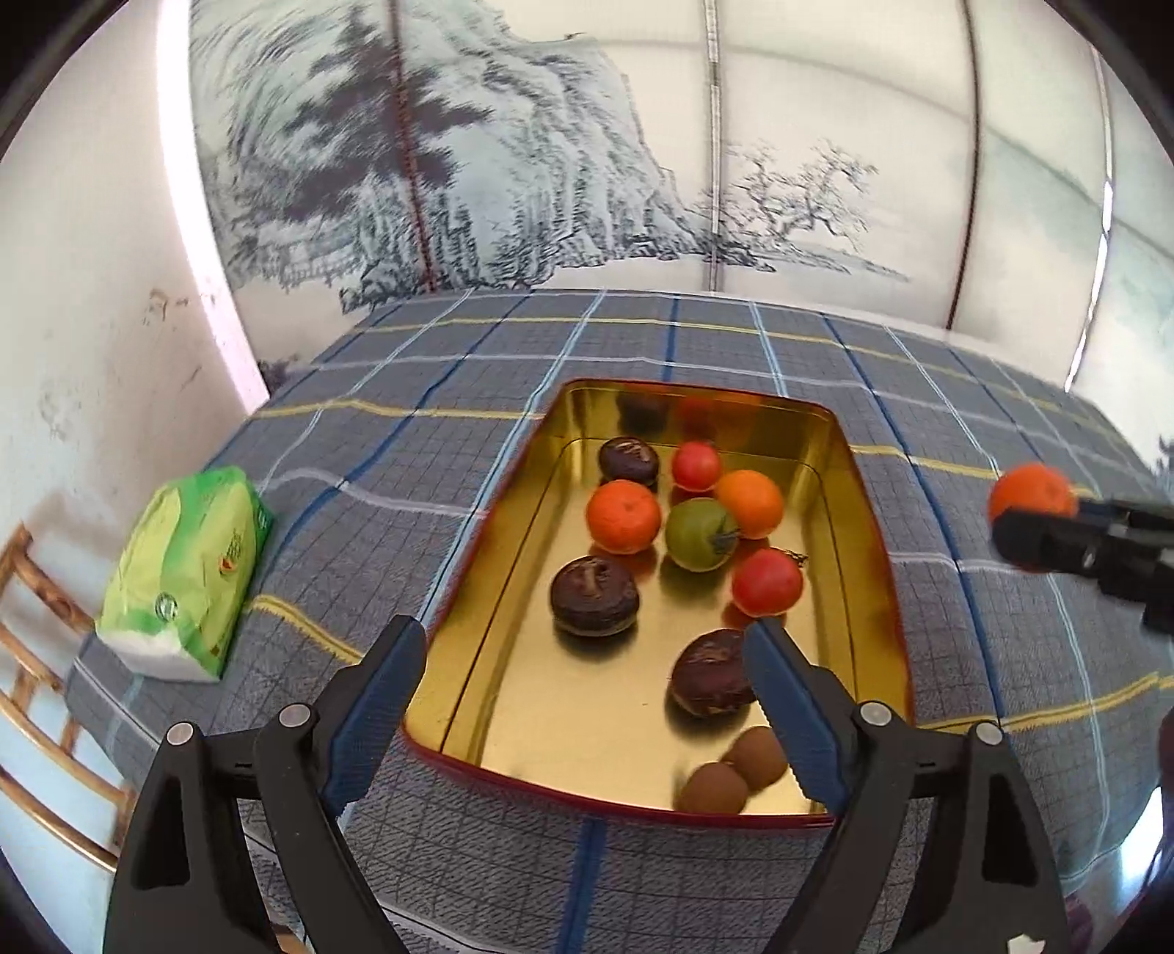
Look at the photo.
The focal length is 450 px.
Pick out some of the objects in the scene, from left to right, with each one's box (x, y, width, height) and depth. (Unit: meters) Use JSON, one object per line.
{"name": "gold rectangular tray", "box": [405, 380, 506, 431], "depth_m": 0.183}
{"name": "dark brown mushroom", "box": [550, 556, 90, 81], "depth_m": 0.190}
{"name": "dark brown mushroom", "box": [598, 436, 62, 51], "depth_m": 0.265}
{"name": "green fruit", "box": [665, 498, 74, 74], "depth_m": 0.208}
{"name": "dark brown mushroom", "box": [670, 628, 86, 88], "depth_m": 0.156}
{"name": "red tomato", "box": [671, 441, 51, 52], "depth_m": 0.254}
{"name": "brown ball", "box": [675, 762, 74, 53], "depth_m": 0.130}
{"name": "brown ball", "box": [722, 726, 66, 66], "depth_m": 0.136}
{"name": "red tomato", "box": [732, 548, 72, 70], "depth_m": 0.190}

